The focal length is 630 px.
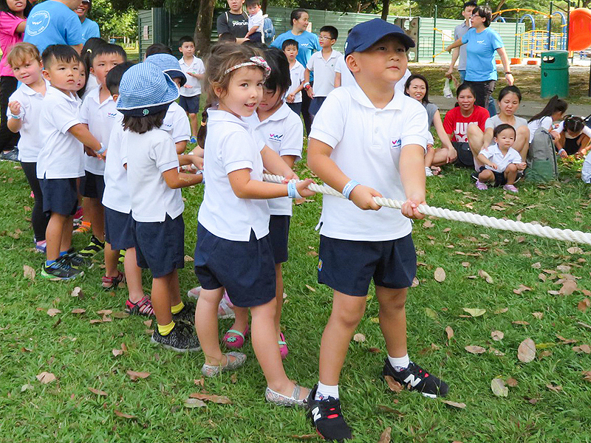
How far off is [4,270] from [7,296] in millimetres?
592

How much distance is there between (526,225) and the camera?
2.39m

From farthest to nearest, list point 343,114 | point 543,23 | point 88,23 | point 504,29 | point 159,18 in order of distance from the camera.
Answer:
point 543,23 > point 504,29 > point 159,18 > point 88,23 > point 343,114

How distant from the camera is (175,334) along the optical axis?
388cm

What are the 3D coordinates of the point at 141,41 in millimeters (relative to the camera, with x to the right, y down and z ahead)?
(-7223, -8435, 29516)

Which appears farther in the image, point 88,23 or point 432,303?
point 88,23

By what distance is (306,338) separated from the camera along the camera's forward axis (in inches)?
157

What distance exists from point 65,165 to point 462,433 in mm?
3454

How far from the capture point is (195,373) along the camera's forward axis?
11.7 ft

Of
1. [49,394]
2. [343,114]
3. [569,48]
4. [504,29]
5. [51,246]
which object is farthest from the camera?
[504,29]

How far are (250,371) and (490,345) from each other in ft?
4.82

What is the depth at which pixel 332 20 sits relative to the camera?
1254 inches

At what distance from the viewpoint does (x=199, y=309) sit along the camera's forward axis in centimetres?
337

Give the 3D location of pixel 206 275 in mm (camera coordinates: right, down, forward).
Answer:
(-462, 278, 3266)

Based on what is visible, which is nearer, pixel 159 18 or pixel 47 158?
pixel 47 158

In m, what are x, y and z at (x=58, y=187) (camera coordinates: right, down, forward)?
(-1.82, -0.26, 4.85)

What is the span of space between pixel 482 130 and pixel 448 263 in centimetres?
374

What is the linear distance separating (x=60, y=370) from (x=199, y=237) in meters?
1.20

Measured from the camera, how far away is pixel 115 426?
122 inches

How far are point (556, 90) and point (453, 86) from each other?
3.76 m

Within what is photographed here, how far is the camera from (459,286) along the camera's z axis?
4703 millimetres

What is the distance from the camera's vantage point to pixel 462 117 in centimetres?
852

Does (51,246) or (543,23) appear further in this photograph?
(543,23)
